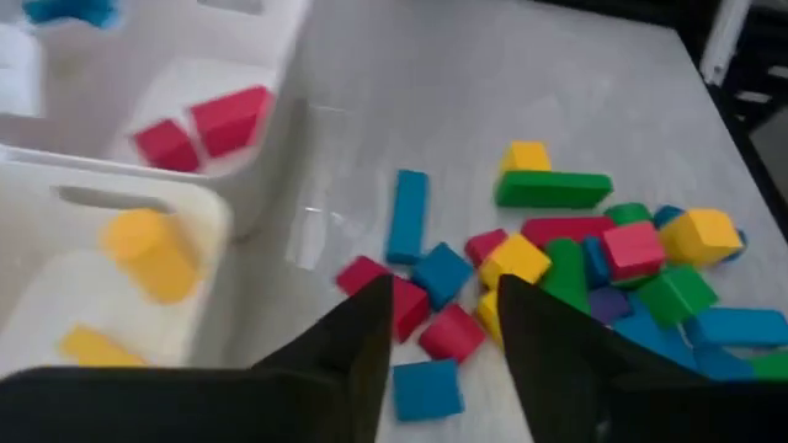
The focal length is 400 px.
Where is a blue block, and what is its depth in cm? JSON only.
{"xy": [427, 398], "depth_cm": 22.7}
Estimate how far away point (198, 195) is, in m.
0.205
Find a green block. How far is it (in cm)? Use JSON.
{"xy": [530, 188], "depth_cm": 31.2}
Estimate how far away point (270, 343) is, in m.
0.248
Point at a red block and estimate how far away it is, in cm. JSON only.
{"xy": [452, 337], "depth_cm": 24.6}
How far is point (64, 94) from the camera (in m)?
0.251
